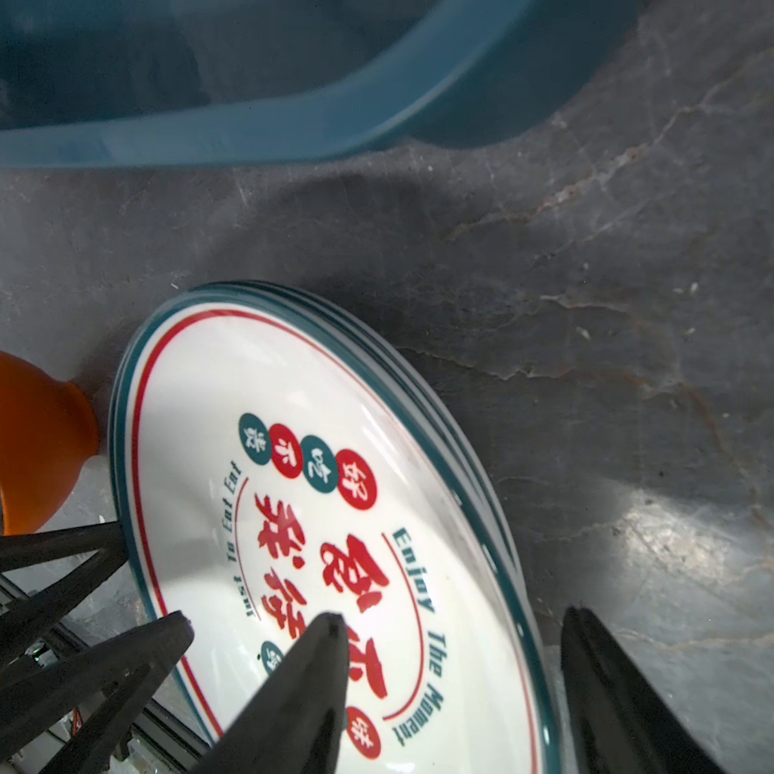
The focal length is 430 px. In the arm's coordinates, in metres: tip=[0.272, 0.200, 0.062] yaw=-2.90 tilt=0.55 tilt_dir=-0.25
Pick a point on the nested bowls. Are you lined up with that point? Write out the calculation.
Nested bowls: pixel (28, 436)
Going straight down, the gripper lands at: (477, 587)
Gap right in the image ≈ -0.257 m
Gap up in the image ≈ -0.004 m
Image right, in the arm's axes = (cos(yaw), sin(yaw)) = (cos(-2.90), sin(-2.90)) = (-0.971, -0.239)
Image up, in the arm's axes = (-sin(yaw), cos(yaw)) = (0.239, -0.971)
Move = gap right × image right + gap up × image up = -0.257 × (-0.971, -0.239) + (-0.004) × (0.239, -0.971) = (0.249, 0.065) m
New position = tip + move = (0.272, 0.200) + (0.249, 0.065) = (0.521, 0.265) m
Length of the move = √(0.249² + 0.065²) = 0.257 m
Lined up (within 0.02 m)? 0.257 ≥ 0.02, so no
